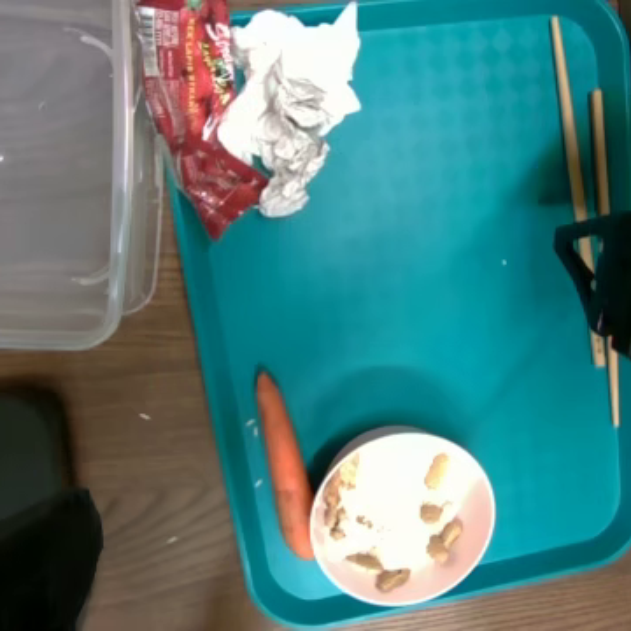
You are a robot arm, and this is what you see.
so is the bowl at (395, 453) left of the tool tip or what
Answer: no
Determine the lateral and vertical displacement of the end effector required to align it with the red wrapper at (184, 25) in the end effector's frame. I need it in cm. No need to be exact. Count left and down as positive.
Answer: [10, -8]
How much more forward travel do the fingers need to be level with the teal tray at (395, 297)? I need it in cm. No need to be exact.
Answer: 28
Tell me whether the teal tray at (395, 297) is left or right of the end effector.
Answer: right
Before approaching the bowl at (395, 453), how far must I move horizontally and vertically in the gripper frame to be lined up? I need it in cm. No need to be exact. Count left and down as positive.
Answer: [-2, 18]
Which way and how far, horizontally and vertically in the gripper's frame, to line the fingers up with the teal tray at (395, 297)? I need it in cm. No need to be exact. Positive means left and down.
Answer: [-2, 9]
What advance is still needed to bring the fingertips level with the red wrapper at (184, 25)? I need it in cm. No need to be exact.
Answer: 28
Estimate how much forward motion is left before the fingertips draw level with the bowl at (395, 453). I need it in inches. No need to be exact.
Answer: 9
